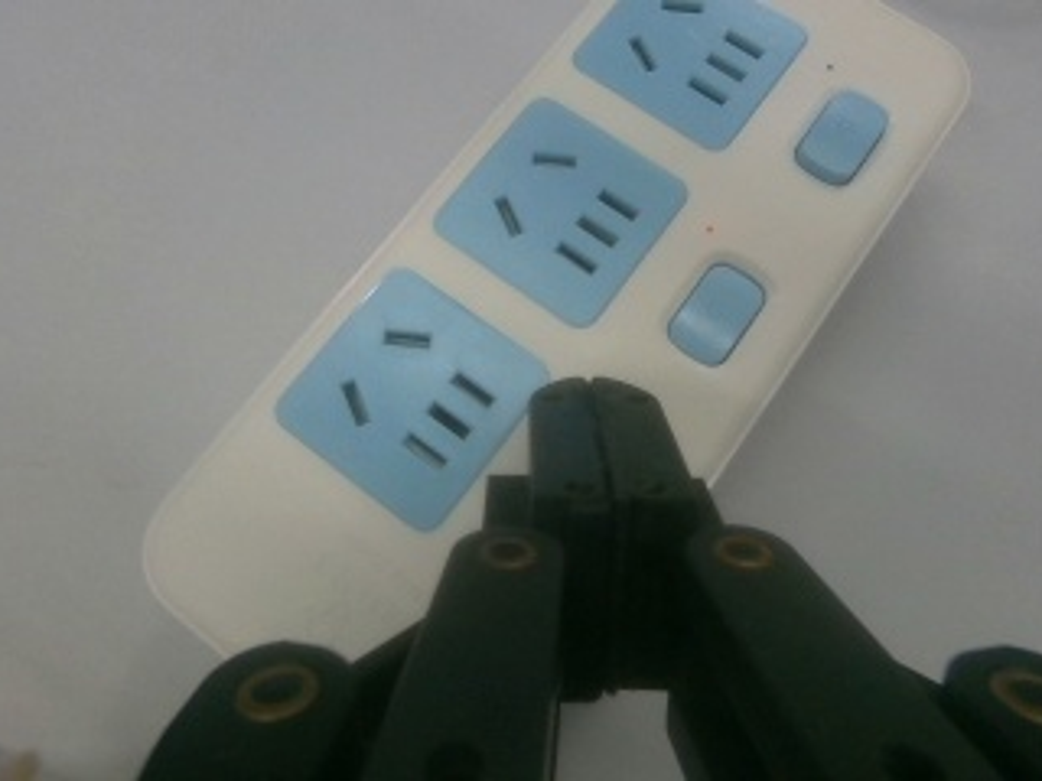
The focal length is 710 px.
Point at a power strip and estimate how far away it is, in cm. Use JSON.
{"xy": [636, 235], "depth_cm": 12.4}
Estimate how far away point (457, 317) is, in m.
0.120
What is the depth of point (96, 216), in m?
0.159
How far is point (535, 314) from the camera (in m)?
0.120
